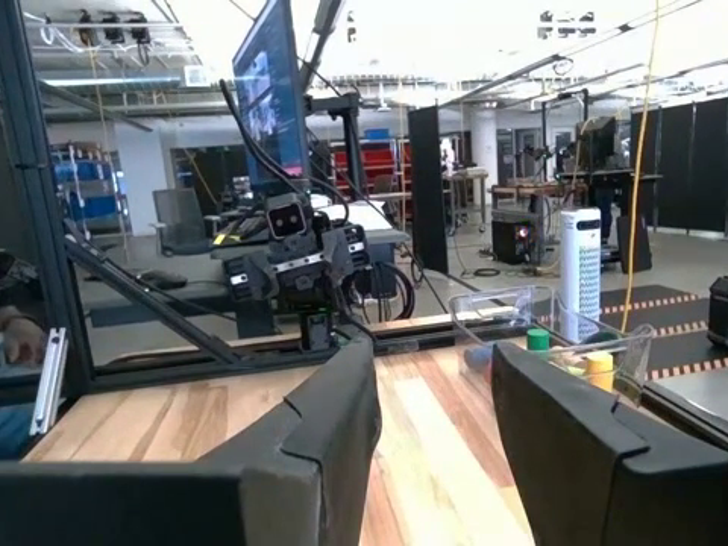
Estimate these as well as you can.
Prompt: what depth is the spot at x=307, y=231 at
Response: 2.1ft

Prompt: Pick the farther one: the spot at x=699, y=216 or the spot at x=375, y=519.
Response: the spot at x=699, y=216

Prompt: Which is the far one, the spot at x=601, y=153 or the spot at x=207, y=405?
Response: the spot at x=601, y=153

Prompt: Let me know the depth of the spot at x=487, y=205.
Response: 17.2ft

Prompt: Compute the depth of the spot at x=608, y=44 in camera coordinates.
Response: 16.4ft

